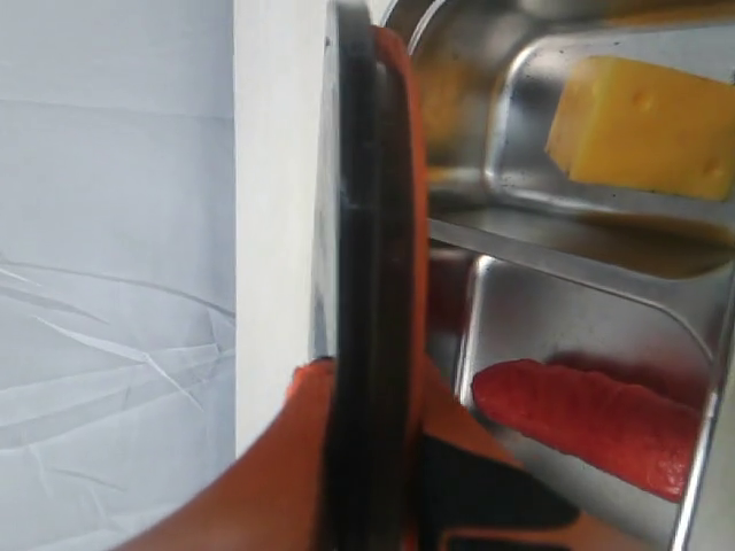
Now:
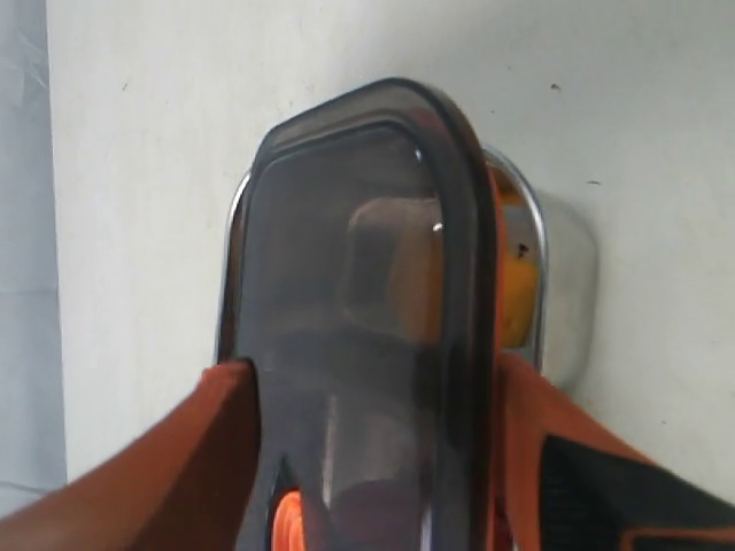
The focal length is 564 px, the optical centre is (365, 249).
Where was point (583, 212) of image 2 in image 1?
out of view
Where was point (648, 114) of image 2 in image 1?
out of view
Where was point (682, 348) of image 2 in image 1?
out of view
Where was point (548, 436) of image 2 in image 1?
on the gripper
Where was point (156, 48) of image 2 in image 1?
out of view
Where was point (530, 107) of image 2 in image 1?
out of view
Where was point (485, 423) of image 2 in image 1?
on the gripper
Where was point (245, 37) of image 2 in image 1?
out of view
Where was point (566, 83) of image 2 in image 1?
out of view
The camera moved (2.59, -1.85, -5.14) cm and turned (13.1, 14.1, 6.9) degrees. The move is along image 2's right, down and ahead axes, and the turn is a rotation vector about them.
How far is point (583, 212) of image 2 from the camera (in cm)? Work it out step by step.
In image 1: out of view, so can't triangulate
Depth by eye: about 19.5 cm
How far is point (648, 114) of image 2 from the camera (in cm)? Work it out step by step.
In image 1: out of view, so can't triangulate
Depth by eye: about 18.1 cm
